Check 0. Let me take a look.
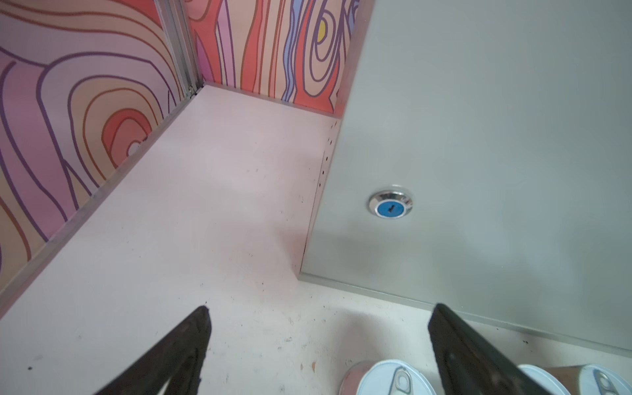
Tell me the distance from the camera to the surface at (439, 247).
171 millimeters
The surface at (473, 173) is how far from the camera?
113 millimeters
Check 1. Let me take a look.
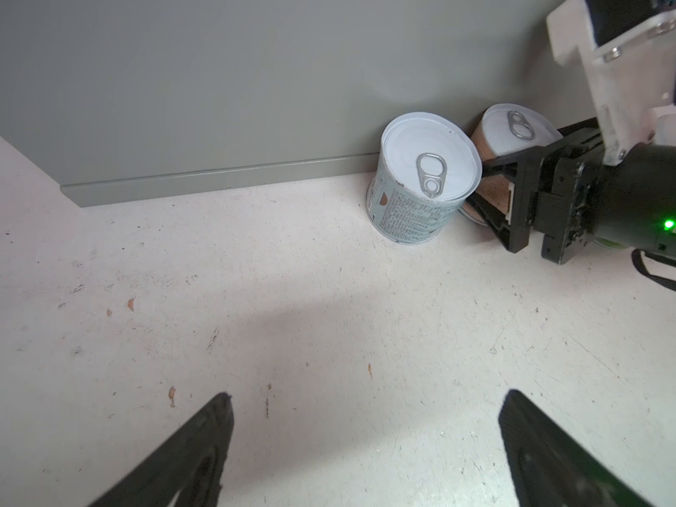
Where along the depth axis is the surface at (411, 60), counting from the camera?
175 millimeters
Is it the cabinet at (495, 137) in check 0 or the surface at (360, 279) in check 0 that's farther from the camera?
the surface at (360, 279) in check 0
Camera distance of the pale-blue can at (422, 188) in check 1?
183 millimeters
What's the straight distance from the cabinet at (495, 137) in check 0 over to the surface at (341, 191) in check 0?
79 millimeters
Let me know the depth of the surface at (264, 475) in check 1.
171 millimeters
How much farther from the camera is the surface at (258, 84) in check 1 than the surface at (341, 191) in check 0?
31 millimeters
